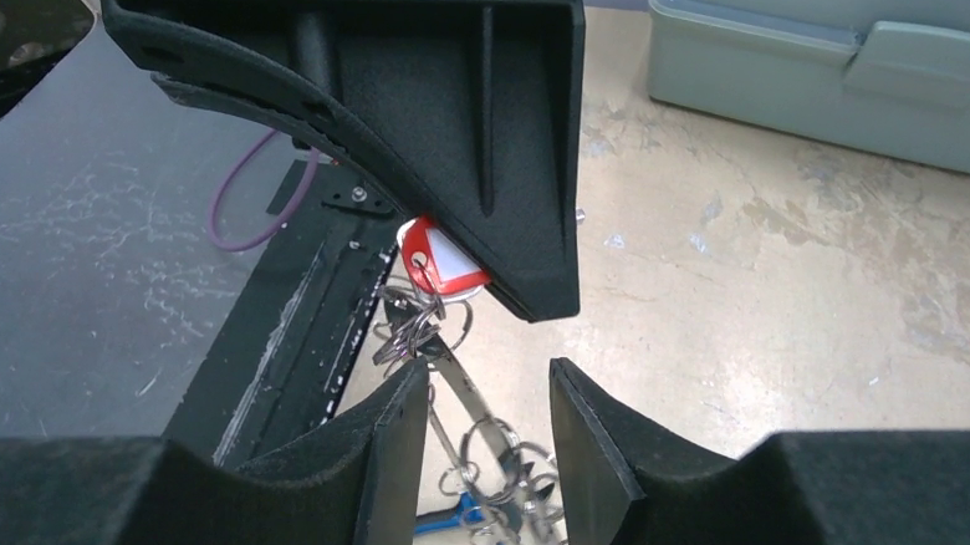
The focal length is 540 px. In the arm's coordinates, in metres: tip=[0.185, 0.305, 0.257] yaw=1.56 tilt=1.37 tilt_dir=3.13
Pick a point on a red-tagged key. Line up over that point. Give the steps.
Red-tagged key: at (444, 271)
Going straight down, the gripper lands at: (502, 495)
Gap right in the picture: about -0.011 m
Gap up in the picture: about 0.014 m
Picture right, in the arm's axes = (cos(yaw), sin(yaw)) = (cos(1.56), sin(1.56)) = (0.011, 1.000)
Picture up, in the arm's axes = (-sin(yaw), cos(yaw)) = (-1.000, 0.011)
Move = gap right * picture right + gap up * picture up = -0.011 * (0.011, 1.000) + 0.014 * (-1.000, 0.011) = (-0.014, -0.011) m
New position = tip + move = (0.185, 0.305) + (-0.014, -0.011) = (0.171, 0.294) m
Distance to move = sqrt((-0.014)^2 + (-0.011)^2) = 0.018 m
Lined up to begin with (within 0.02 m)? 0.018 < 0.02, so yes
